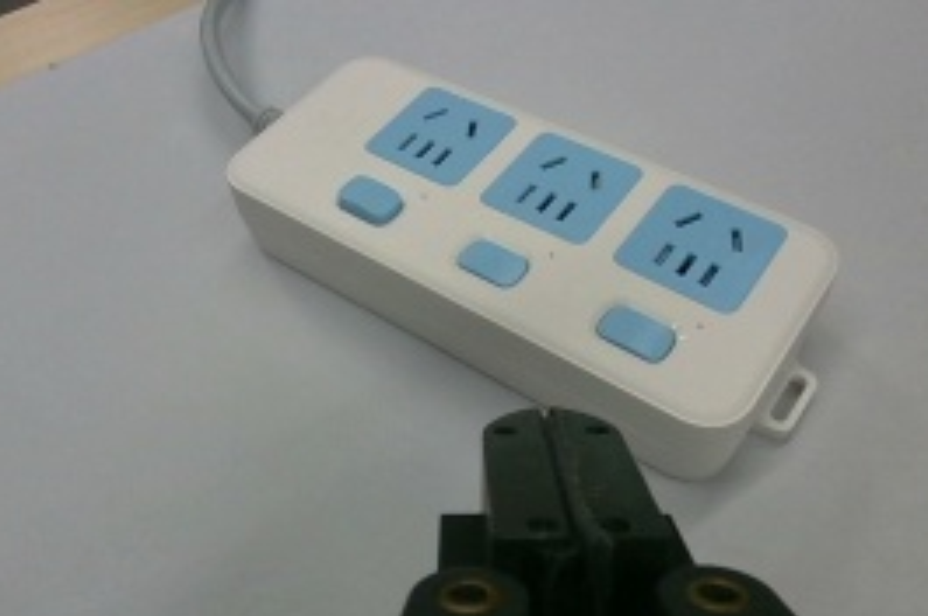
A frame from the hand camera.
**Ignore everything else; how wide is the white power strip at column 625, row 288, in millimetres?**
73 mm

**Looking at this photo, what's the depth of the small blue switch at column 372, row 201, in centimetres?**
20.9 cm

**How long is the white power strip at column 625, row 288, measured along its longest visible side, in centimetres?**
17.5 cm

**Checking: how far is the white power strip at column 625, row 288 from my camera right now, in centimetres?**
19.0 cm

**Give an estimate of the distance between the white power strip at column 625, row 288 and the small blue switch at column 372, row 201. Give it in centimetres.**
7.4 cm

